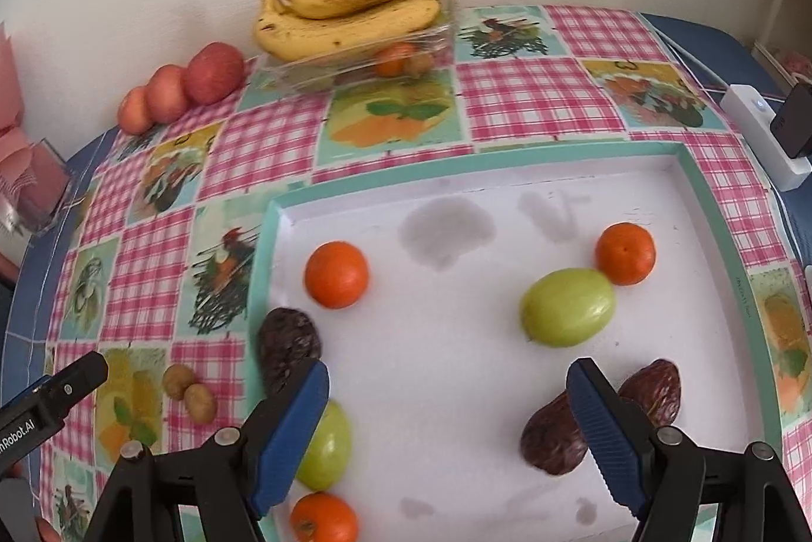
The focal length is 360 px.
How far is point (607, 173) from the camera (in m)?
0.23
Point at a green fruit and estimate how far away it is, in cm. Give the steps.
Location: (569, 304)
Endpoints: (557, 270), (577, 343)
Size in pixels = sqrt((577 - 557)^2 + (343 - 270)^2) = 76 px
True size: about 3.7 cm
Distance from the camera = focal length * true size / size in pixels = 360 * 3.7 / 76 = 17.5 cm
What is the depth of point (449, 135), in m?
0.26
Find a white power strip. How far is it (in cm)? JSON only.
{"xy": [736, 102], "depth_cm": 23.9}
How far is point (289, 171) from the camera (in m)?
0.26
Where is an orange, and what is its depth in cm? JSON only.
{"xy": [624, 253], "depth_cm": 17.6}
